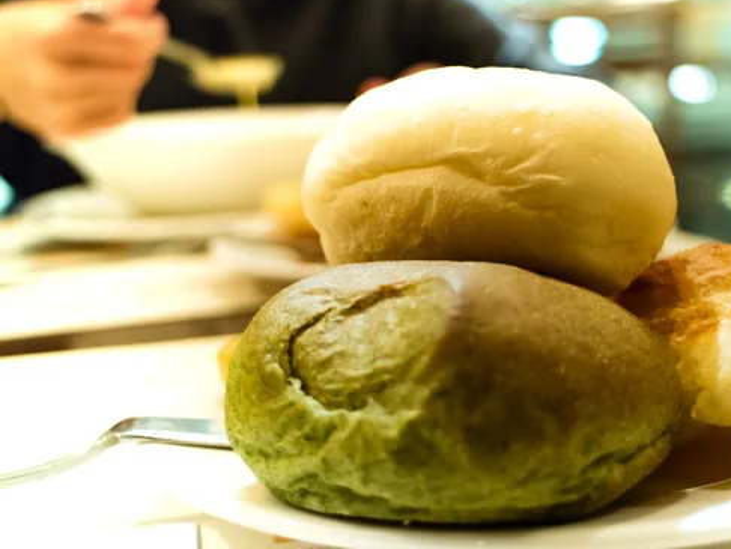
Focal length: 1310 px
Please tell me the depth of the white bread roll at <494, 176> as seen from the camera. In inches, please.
10.3 inches
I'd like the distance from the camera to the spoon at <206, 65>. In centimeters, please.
72.4 centimeters
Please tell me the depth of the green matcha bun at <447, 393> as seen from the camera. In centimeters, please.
23.3 centimeters
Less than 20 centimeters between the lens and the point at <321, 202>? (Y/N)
N
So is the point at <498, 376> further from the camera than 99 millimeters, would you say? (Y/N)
Y
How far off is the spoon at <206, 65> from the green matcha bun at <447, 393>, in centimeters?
52.5 centimeters
